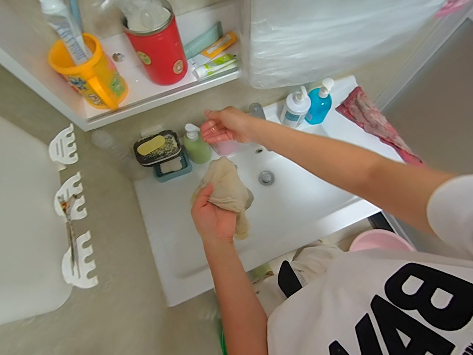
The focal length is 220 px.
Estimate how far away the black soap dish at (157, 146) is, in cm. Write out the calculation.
Opposite edges: (135, 157), (179, 140)
True size ≈ 14.0 cm
Size in the image = √((179 − 135)² + (157 − 140)²) = 47 px
Depth = focal length × true size ÷ size in the image = 220 × 14.0 ÷ 47 = 65.5 cm
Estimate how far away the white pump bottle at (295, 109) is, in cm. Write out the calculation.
Opposite edges: (304, 86), (285, 125)
True size ≈ 14.4 cm
Size in the image = √((304 − 285)² + (125 − 86)²) = 43 px
Depth = focal length × true size ÷ size in the image = 220 × 14.4 ÷ 43 = 73.7 cm
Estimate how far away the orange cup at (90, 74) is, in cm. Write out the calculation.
Opposite edges: (58, 39), (122, 102)
True size ≈ 15.7 cm
Size in the image = √((122 − 58)² + (102 − 39)²) = 90 px
Depth = focal length × true size ÷ size in the image = 220 × 15.7 ÷ 90 = 38.4 cm
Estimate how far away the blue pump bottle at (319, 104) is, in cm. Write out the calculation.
Opposite edges: (325, 78), (318, 124)
True size ≈ 15.4 cm
Size in the image = √((325 − 318)² + (124 − 78)²) = 47 px
Depth = focal length × true size ÷ size in the image = 220 × 15.4 ÷ 47 = 72.1 cm
